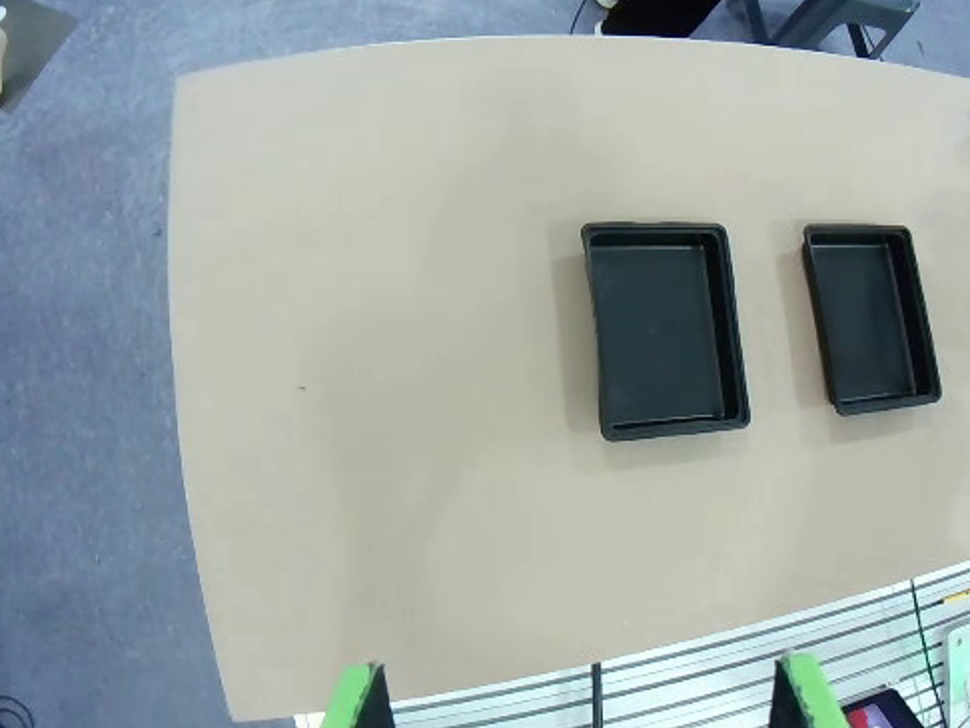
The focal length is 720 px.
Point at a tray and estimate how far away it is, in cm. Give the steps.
Pixel: (671, 369)
Edge pixels: (597, 333), (734, 319)
Size in pixels = √((734 − 597)² + (333 − 319)²) = 138 px
Actual size ≈ 12.6 cm
Distance = focal length × actual size / size in pixels = 720 × 12.6 / 138 = 65.7 cm
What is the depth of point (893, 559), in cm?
70.2
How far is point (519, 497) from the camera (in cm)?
61.2
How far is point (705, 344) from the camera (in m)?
0.654
